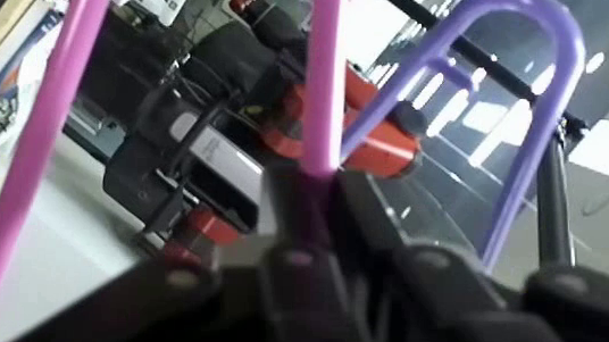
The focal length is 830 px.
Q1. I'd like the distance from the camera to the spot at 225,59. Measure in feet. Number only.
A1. 8.2

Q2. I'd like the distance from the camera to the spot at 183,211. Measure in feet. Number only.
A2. 8.5

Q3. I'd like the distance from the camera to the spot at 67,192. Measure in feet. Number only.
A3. 8.4

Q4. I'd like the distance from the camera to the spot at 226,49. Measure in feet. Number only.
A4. 8.2

